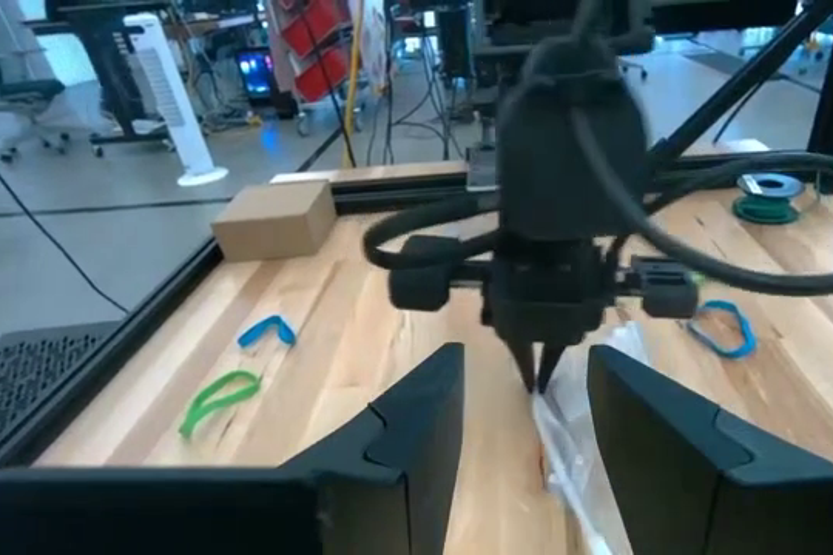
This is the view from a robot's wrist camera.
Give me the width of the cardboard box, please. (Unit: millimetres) 134
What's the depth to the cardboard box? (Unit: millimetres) 540
